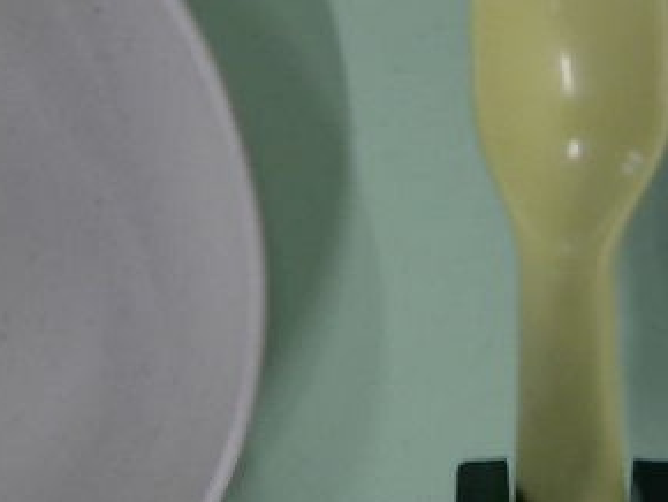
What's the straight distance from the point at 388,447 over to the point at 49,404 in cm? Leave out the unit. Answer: 6.5
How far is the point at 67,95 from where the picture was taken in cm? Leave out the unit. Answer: 19.3
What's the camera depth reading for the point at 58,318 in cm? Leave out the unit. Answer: 21.0
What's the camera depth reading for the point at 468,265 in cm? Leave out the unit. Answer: 20.1
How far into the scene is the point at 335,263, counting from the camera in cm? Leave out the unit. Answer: 20.3
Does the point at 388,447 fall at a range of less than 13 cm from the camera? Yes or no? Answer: no
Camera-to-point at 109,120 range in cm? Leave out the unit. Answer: 19.4
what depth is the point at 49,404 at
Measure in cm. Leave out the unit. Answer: 21.7
